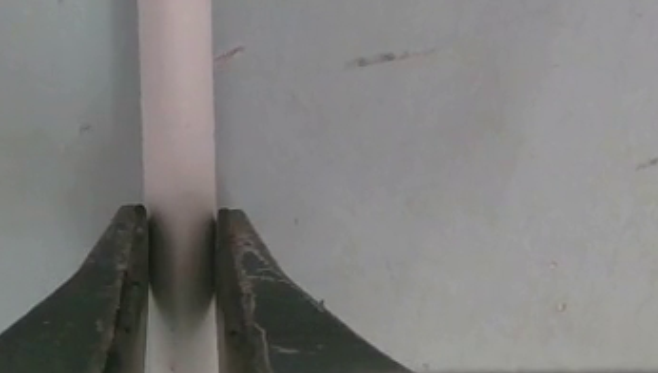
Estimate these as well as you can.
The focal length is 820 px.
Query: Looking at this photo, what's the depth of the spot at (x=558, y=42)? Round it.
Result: around 17 cm
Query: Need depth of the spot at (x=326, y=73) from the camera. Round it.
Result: around 16 cm
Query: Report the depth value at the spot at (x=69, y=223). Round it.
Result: around 15 cm
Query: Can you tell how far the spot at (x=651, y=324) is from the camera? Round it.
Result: around 18 cm
